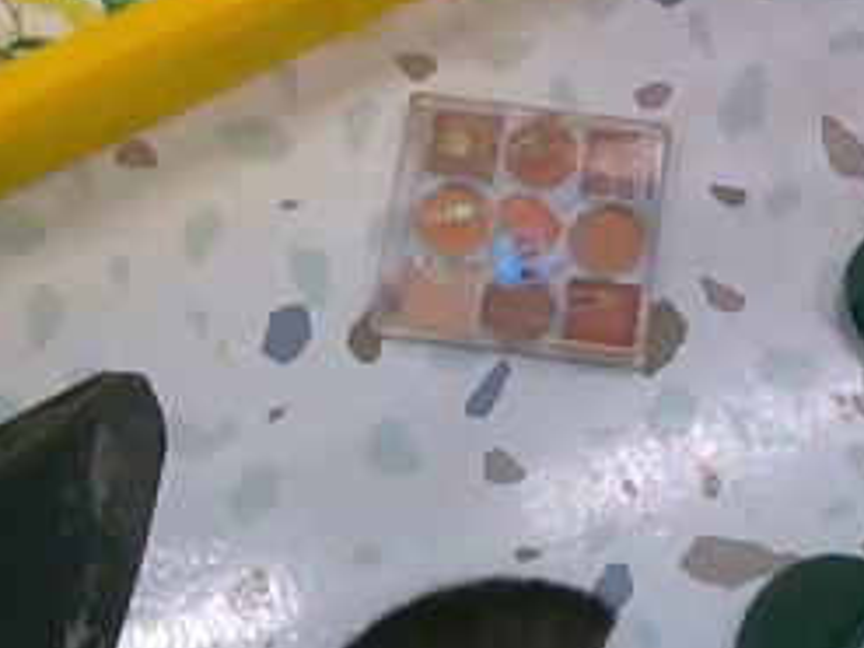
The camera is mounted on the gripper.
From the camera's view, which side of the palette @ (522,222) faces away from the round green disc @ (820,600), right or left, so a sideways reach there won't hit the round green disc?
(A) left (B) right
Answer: (A) left
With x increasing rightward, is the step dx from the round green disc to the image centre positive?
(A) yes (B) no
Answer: (B) no
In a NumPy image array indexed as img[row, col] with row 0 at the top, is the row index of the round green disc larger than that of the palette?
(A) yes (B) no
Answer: (A) yes
